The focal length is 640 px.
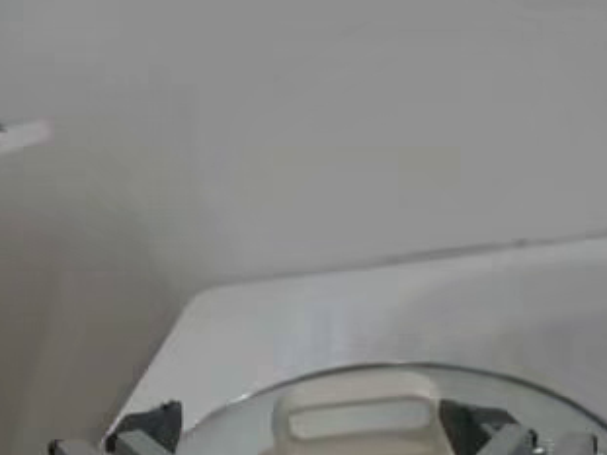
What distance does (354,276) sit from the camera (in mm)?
666

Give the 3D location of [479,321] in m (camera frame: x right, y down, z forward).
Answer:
(0.141, 0.076, 0.518)

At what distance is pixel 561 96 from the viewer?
0.638 m

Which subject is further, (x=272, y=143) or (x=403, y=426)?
(x=272, y=143)

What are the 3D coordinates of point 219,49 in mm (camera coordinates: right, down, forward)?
(-86, -179, 655)

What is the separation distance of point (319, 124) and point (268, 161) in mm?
66

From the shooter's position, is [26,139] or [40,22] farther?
[40,22]

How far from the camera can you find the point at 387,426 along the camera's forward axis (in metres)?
0.333

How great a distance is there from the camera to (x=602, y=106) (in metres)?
0.638

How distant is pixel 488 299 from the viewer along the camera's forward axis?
1.832 ft

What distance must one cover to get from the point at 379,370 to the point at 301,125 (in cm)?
29.7

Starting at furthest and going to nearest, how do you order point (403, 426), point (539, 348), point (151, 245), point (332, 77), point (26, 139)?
point (151, 245) → point (332, 77) → point (26, 139) → point (539, 348) → point (403, 426)

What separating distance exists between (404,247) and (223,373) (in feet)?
0.902

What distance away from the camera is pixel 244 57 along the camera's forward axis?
656mm

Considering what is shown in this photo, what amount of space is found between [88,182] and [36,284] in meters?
0.145

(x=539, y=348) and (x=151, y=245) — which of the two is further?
(x=151, y=245)

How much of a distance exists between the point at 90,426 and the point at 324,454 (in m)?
0.558

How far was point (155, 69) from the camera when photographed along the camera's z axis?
2.186ft

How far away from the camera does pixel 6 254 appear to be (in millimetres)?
736

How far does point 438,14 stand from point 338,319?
0.307 m

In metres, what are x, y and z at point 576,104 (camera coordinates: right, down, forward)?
(0.265, -0.119, 0.639)

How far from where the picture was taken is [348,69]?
0.650m

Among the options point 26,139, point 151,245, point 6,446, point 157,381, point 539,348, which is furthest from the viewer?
point 6,446
